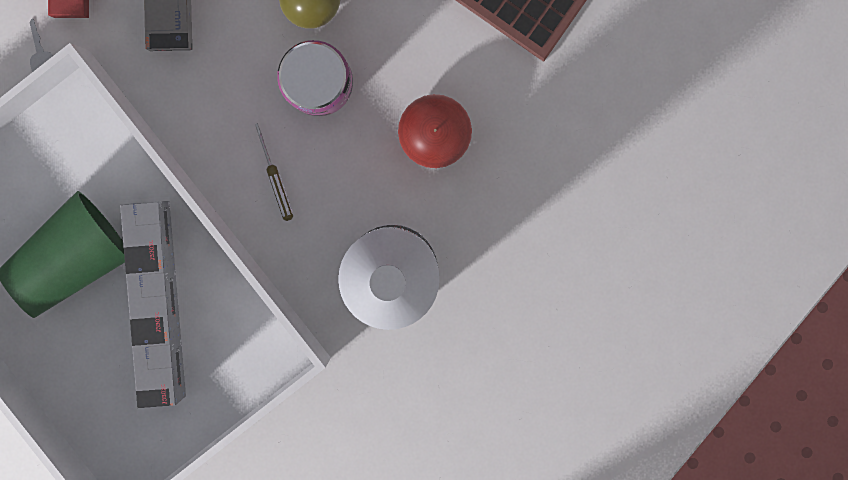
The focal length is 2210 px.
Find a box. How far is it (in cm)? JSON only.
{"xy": [153, 303], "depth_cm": 206.5}
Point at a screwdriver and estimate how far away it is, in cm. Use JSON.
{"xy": [276, 184], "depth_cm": 214.3}
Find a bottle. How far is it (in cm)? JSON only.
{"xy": [389, 277], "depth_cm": 184.5}
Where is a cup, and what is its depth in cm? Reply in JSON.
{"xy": [62, 257], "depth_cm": 207.6}
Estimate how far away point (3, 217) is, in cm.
215.2
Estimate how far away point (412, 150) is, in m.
2.100
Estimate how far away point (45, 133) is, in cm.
215.0
